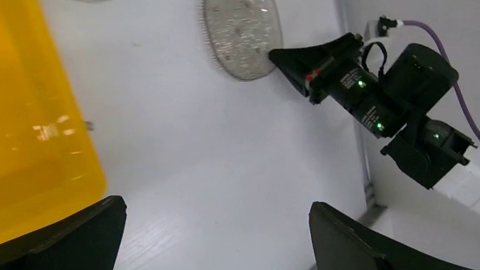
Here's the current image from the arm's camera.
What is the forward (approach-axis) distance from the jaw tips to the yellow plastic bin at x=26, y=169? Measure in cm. 11.9cm
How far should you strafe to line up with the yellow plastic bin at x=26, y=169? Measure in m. Left 0.186m
